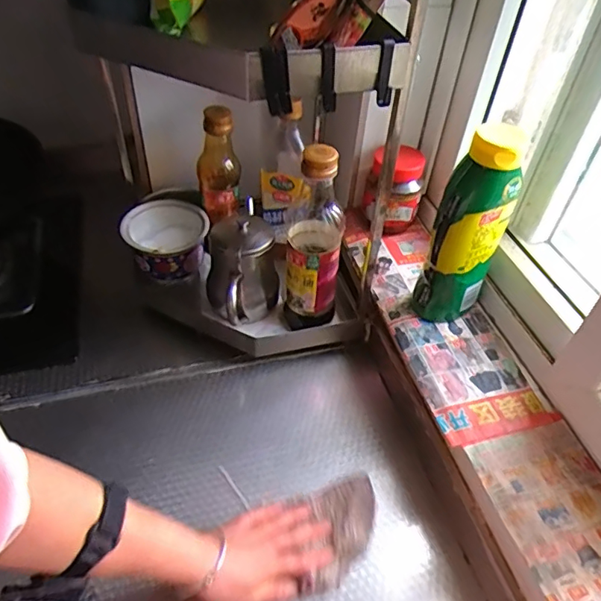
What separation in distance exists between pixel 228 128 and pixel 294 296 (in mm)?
249

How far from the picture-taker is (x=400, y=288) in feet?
2.28

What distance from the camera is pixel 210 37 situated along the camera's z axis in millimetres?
637

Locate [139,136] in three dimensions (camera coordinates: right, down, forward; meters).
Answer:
(-0.259, -0.264, 0.834)

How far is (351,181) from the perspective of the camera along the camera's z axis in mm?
785

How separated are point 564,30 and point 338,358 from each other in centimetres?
54.2

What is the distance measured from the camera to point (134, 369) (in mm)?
720

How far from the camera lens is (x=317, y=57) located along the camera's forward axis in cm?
45.0

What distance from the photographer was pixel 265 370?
73.3 cm

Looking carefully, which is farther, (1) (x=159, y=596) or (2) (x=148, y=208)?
(2) (x=148, y=208)

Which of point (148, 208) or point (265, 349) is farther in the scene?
point (148, 208)

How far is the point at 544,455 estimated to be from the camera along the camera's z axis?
0.53 metres

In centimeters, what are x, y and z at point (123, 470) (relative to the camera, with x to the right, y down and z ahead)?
(-21.0, 20.1, 61.2)

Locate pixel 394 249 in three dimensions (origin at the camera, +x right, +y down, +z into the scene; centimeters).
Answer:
(13.8, -7.5, 75.7)

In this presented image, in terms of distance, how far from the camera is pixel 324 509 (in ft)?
1.92

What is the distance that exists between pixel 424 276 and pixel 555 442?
0.767ft

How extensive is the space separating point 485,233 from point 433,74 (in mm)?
264

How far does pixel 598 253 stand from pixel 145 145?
27.12 inches

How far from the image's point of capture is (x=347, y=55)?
0.44 meters

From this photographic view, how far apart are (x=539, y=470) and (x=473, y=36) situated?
19.94 inches

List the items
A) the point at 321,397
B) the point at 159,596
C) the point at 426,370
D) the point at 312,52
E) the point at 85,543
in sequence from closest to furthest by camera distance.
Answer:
the point at 85,543
the point at 312,52
the point at 159,596
the point at 426,370
the point at 321,397

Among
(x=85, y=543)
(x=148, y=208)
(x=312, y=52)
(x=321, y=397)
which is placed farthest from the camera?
(x=148, y=208)

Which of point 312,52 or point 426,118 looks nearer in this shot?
point 312,52
